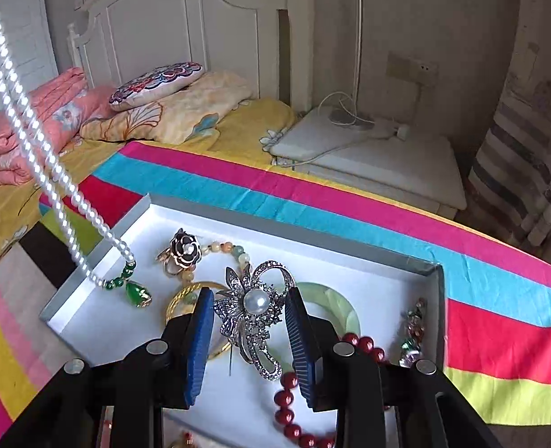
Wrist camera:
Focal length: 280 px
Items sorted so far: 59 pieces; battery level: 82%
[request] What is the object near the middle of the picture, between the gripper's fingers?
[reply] It is an ornate silver brooch with a pearl-like bead in it.
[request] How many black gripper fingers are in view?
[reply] There are two black gripper fingers.
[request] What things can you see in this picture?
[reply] There is a tray of jewelry on a striped cloth, a black gripper, a hanging string of pearly beads, some pillows, and a white cable in the background.
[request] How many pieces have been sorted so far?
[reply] So far, 59 pieces have been sorted.
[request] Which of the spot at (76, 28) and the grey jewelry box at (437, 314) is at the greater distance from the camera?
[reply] spot at (76, 28)
